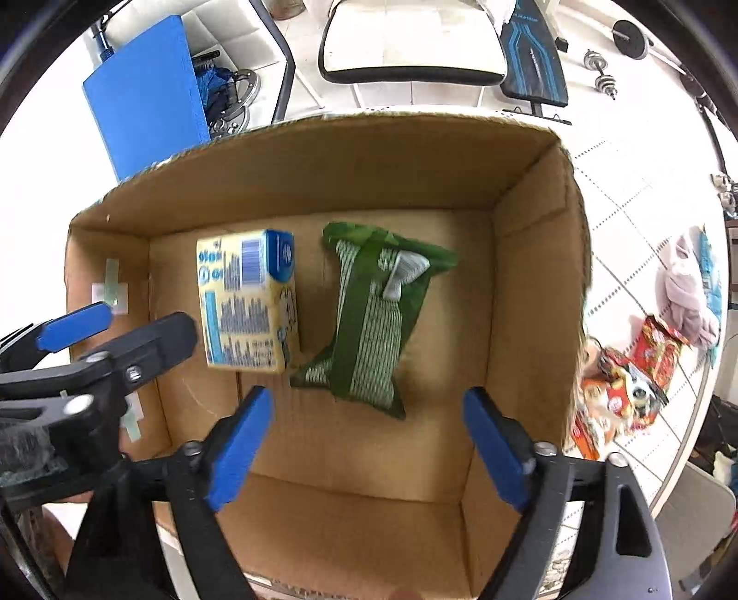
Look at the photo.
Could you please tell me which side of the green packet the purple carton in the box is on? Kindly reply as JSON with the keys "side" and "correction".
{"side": "left", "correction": "The carton is pale yellow and blue, not purple."}
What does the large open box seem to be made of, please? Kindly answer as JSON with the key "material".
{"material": "cardboard"}
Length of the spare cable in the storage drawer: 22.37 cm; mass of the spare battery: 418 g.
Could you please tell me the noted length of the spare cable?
22.37 cm
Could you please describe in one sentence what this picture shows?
A gripper with blue-padded fingers is held over an open cardboard box containing a pale yellow and blue carton and a green packet, with a cluttered room around it.
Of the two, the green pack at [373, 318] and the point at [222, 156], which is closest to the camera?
The point at [222, 156]
